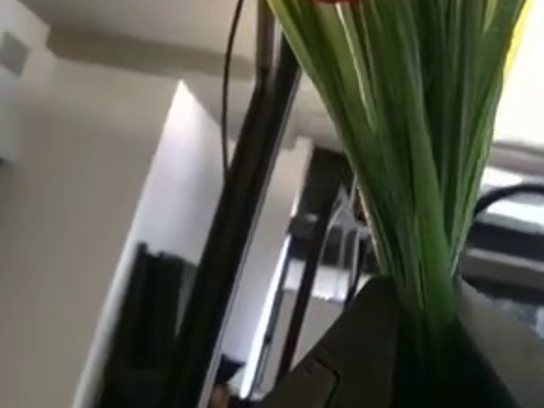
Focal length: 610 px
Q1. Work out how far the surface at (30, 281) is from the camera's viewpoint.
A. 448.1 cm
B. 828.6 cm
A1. A

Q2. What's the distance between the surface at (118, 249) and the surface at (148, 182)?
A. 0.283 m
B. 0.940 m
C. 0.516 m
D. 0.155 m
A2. C

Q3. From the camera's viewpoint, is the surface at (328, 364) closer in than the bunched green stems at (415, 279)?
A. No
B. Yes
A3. B

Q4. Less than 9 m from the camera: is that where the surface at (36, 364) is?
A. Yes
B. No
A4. A

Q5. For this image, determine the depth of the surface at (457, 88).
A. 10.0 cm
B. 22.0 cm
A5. A

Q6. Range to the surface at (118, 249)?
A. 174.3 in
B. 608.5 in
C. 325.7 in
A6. A

